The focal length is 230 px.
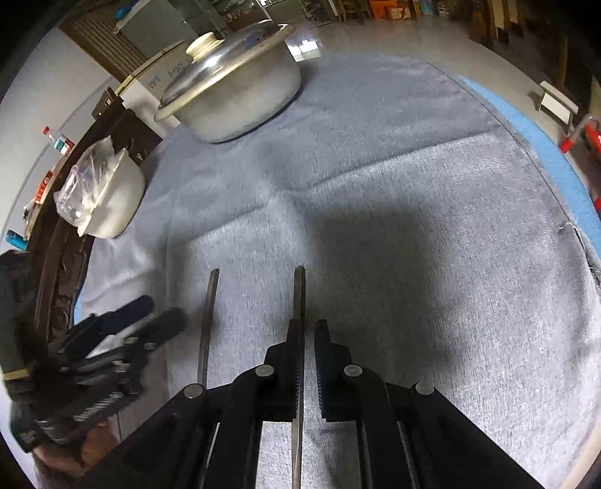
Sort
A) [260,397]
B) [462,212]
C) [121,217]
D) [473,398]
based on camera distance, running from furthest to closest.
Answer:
[121,217] > [462,212] > [473,398] > [260,397]

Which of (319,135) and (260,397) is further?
(319,135)

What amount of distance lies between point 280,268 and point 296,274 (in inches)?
0.55

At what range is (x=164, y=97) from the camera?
0.656ft

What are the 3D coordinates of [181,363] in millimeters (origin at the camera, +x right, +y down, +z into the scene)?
(-110, 88, 173)

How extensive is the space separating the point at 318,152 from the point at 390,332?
0.161 m

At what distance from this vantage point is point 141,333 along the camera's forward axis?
11.7cm

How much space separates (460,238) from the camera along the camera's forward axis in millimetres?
123

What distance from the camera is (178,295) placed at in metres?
0.199

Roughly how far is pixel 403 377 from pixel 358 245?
0.087 m

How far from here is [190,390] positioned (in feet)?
0.211

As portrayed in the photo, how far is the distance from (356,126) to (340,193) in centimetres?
8.4

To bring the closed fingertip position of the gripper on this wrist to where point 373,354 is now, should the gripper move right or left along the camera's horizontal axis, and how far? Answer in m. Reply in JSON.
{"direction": "right", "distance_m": 0.039}

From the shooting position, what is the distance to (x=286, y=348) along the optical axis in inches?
3.73

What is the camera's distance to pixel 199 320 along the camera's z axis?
0.587 feet

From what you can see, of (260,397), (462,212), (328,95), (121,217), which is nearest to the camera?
(260,397)

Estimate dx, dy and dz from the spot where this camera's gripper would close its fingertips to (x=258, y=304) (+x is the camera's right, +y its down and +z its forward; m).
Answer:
(-0.034, -0.009, 0.033)

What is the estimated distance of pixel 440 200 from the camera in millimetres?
135

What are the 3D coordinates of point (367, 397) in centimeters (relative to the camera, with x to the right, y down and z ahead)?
(2.0, 4.2, 6.3)

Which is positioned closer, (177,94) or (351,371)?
(351,371)

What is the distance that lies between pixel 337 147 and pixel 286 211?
76 millimetres

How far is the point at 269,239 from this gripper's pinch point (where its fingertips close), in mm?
80

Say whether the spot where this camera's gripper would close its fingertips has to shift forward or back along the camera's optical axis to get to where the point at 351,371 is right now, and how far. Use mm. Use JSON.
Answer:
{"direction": "back", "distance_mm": 53}

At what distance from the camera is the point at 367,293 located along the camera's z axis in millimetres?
136

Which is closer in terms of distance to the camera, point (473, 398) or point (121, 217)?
point (473, 398)

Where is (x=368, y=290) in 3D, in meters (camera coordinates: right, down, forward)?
(0.039, 0.015, 0.136)

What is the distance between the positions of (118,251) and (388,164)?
41.8cm
